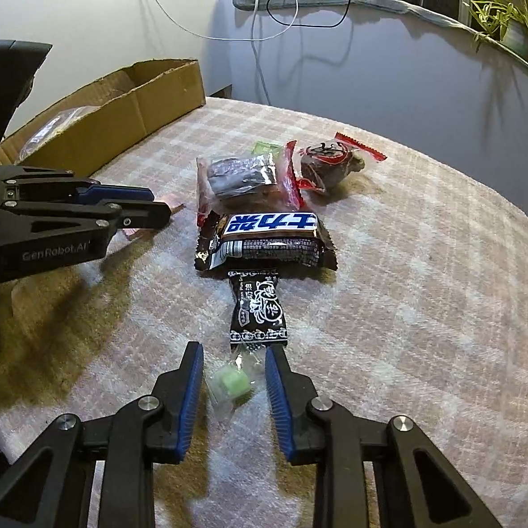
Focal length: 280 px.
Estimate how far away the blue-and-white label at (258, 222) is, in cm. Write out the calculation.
Real size ≈ 5.2 cm
Edges: (227, 224), (317, 220)
Apparent size = √((317 - 227)² + (224 - 220)²) = 90 px
Depth = focal length × real size / apparent size = 280 × 5.2 / 90 = 16.2 cm
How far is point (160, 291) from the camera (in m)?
0.156
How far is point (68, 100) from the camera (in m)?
0.281
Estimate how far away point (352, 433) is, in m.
0.060
